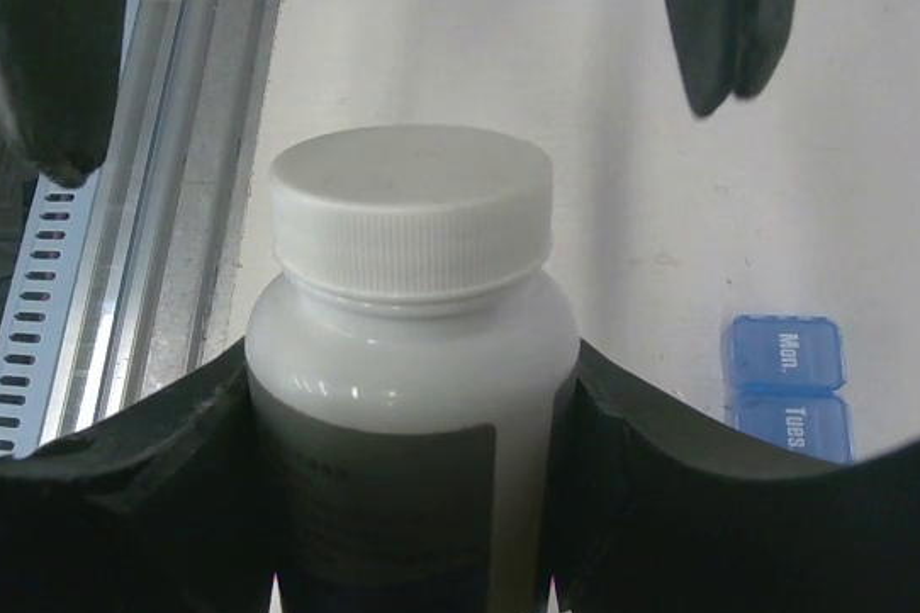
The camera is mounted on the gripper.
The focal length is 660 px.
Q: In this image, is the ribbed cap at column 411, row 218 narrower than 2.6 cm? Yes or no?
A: no
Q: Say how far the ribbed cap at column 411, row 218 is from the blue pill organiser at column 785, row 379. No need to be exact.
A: Approximately 23 cm.
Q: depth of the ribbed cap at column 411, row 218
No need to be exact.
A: Estimated at 8 cm.
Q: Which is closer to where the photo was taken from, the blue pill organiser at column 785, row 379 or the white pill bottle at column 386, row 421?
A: The white pill bottle is nearer the lens.
